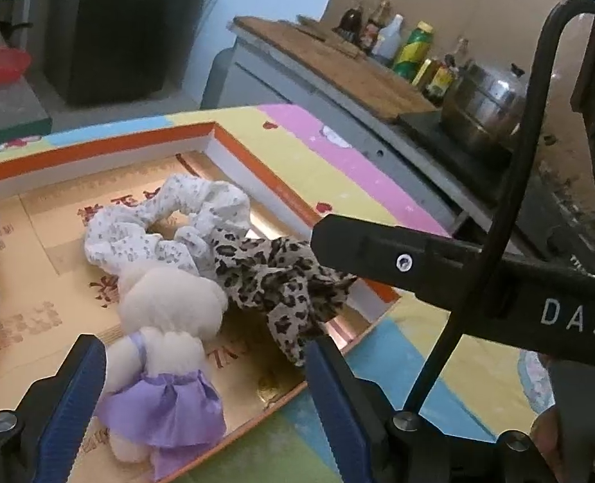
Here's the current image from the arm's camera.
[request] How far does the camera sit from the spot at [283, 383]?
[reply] The depth is 23.0 centimetres.
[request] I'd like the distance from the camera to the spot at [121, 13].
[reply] Roughly 149.0 centimetres.
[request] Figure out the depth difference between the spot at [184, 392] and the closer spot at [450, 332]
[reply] 6.3 centimetres.
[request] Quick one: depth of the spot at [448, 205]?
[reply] Looks like 86.1 centimetres.
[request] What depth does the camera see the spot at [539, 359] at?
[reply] Roughly 37.1 centimetres.
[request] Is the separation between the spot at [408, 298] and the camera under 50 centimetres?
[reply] yes
